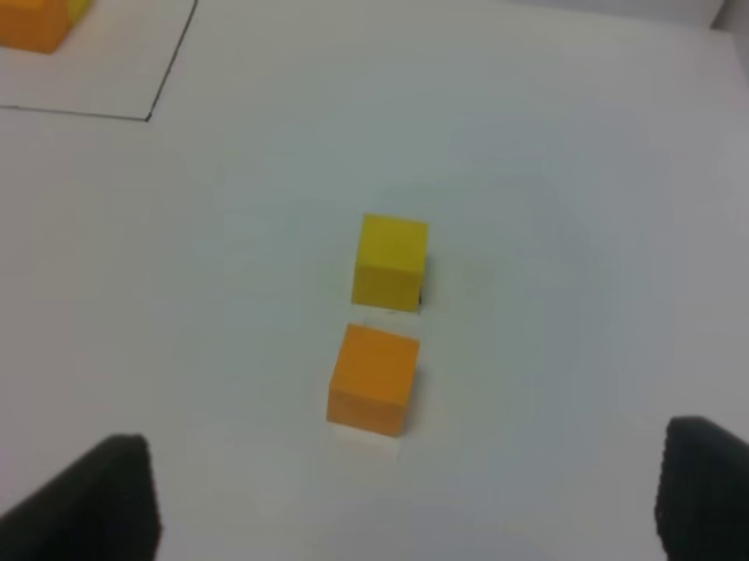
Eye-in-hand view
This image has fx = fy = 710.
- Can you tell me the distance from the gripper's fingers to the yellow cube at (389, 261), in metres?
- Close to 0.29 m.
